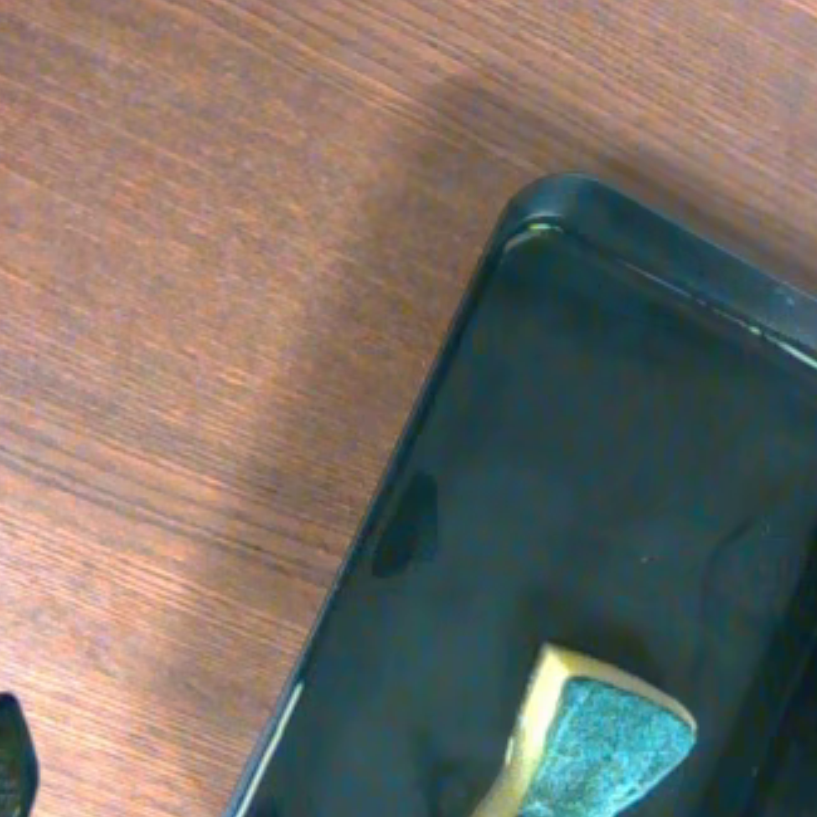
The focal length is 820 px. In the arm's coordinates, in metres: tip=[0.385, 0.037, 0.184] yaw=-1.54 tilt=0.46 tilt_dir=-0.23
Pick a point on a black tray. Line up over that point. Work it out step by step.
Black tray: at (730, 561)
Going straight down, the gripper lands at: (364, 538)
Error right in the image ≈ 0.135 m
Error up in the image ≈ -0.010 m
Image right, in the arm's axes = (cos(yaw), sin(yaw)) = (cos(-1.54), sin(-1.54)) = (0.031, -1.000)
Image up, in the arm's axes = (-sin(yaw), cos(yaw)) = (1.000, 0.031)
Move = error right × image right + error up × image up = 0.135 × (0.031, -1.000) + (-0.010) × (1.000, 0.031) = (-0.006, -0.135) m
New position = tip + move = (0.385, 0.037) + (-0.006, -0.135) = (0.379, -0.098) m
Distance to move = √((-0.006)² + (-0.135)²) = 0.135 m
Already lined up (within 0.02 m)? 0.135 ≥ 0.02, so no
